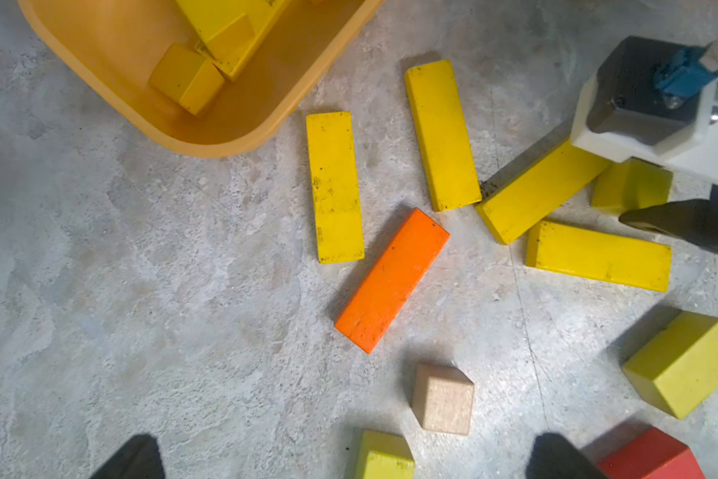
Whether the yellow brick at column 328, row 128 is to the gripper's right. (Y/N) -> N
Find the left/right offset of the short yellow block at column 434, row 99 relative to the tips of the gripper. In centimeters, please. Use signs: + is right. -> 5.8
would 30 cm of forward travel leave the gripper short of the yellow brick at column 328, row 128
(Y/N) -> N
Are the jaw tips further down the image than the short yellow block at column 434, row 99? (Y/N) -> Y
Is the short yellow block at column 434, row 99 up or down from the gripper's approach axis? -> up
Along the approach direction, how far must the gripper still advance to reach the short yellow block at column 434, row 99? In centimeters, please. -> 21.4
